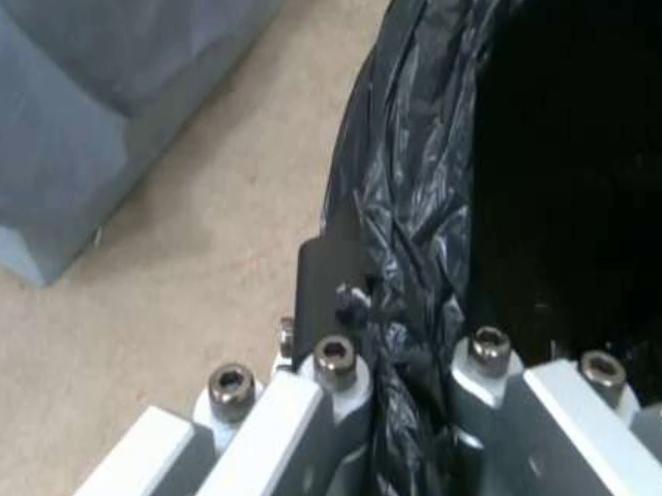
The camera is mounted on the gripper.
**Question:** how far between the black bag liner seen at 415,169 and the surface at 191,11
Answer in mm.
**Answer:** 566 mm

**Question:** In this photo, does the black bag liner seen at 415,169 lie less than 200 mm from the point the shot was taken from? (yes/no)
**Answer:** Yes

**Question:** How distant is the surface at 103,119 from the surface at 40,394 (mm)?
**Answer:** 234 mm

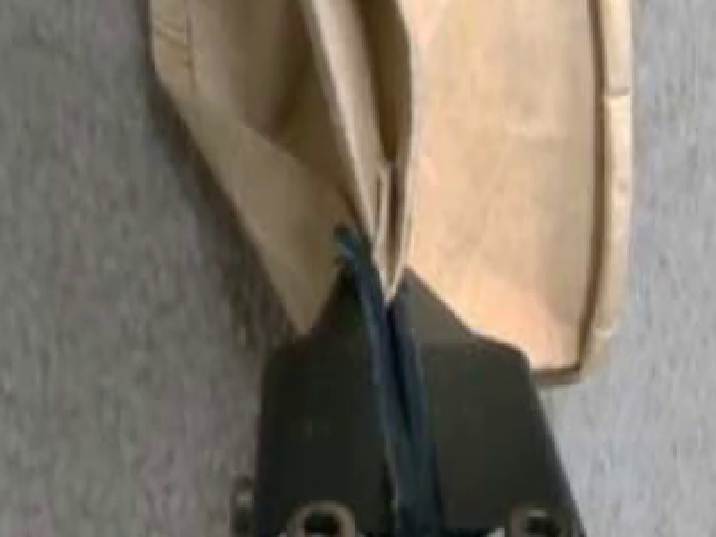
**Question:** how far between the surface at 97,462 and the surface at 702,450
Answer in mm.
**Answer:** 219 mm

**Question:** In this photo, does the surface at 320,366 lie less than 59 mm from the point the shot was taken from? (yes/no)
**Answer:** No

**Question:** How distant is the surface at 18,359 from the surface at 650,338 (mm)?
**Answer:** 205 mm

